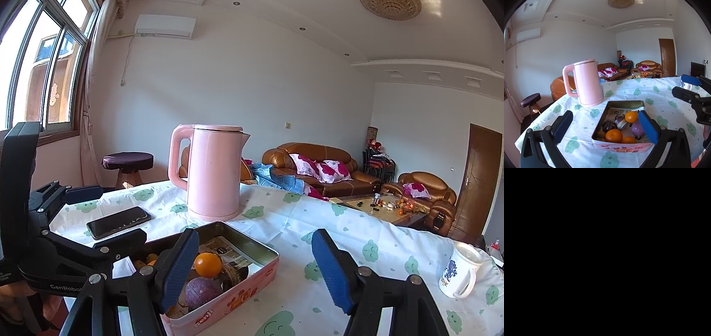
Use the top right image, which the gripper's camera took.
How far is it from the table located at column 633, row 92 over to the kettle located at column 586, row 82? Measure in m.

0.280m.

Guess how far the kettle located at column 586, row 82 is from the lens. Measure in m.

0.365m.

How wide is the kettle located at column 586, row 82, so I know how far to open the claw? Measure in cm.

17.7cm.

